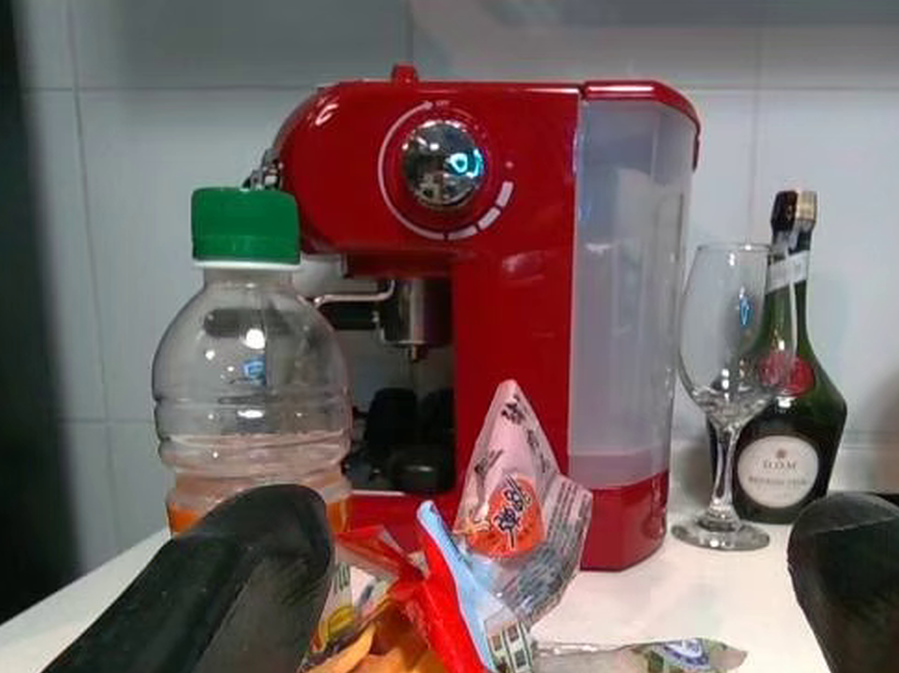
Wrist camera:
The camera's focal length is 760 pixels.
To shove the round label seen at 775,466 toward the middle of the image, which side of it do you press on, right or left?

right

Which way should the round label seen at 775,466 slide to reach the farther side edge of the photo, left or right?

left

